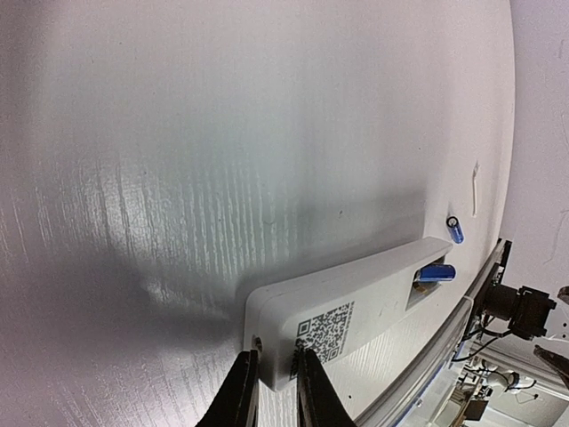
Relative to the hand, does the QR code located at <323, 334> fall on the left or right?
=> Right
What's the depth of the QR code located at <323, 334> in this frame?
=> 9.7 cm
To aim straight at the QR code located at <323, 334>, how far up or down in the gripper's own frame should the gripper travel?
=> Up 0.7 cm
